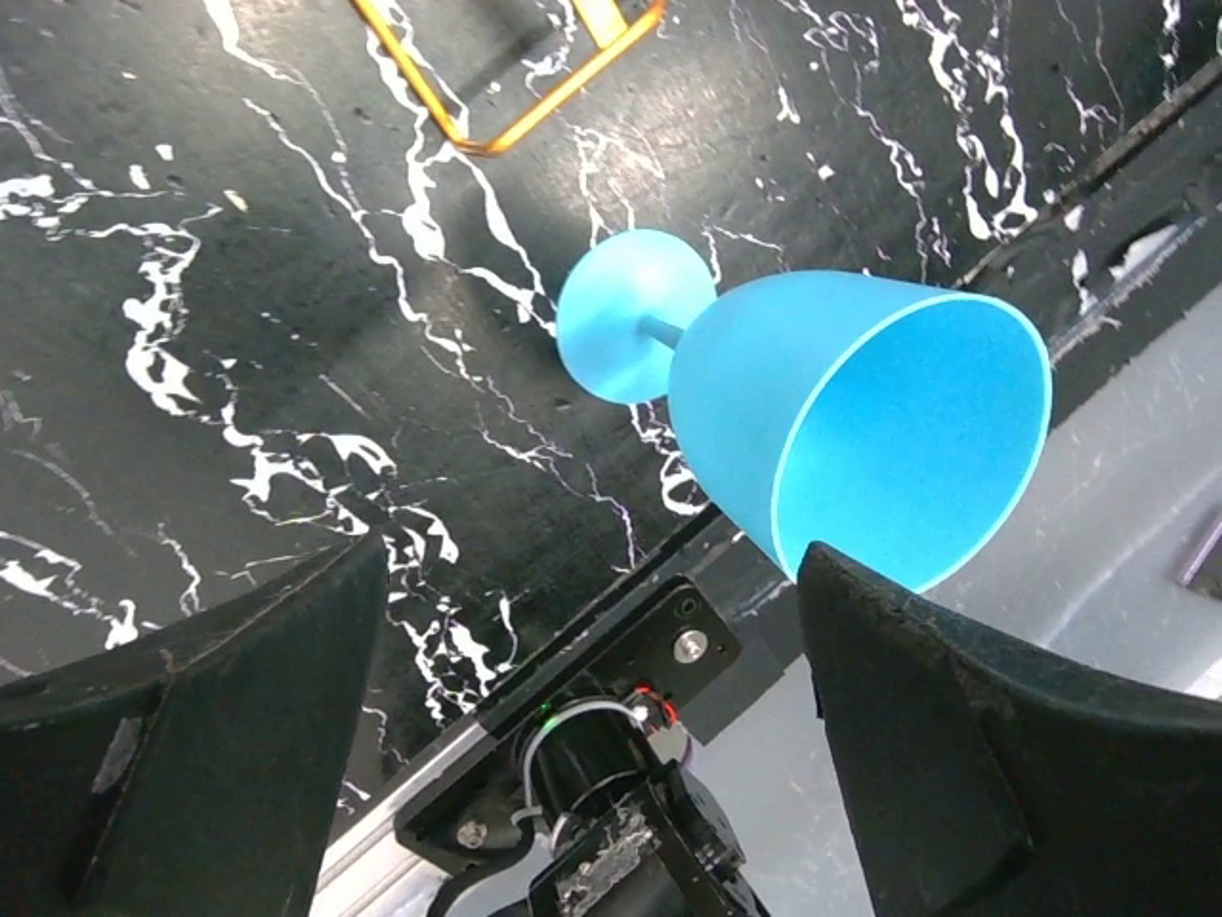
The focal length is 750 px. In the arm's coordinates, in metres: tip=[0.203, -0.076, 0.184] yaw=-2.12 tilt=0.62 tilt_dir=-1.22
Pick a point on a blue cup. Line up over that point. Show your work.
Blue cup: pixel (863, 415)
Going straight down, the gripper lands at: (421, 358)
Gap right in the image: about 0.113 m
Gap up in the image: about -0.001 m
Image right, in the arm's axes = (cos(yaw), sin(yaw)) = (cos(-2.12), sin(-2.12)) = (-0.522, -0.853)
Image up, in the arm's axes = (-sin(yaw), cos(yaw)) = (0.853, -0.522)
Move = gap right * image right + gap up * image up = 0.113 * (-0.522, -0.853) + (-0.001) * (0.853, -0.522) = (-0.060, -0.096) m
Goal = tip + move = (0.203, -0.076) + (-0.060, -0.096) = (0.143, -0.172) m
Length of the move = sqrt((-0.060)^2 + (-0.096)^2) = 0.113 m
Lined up already (within 0.02 m)? 0.113 >= 0.02, so no
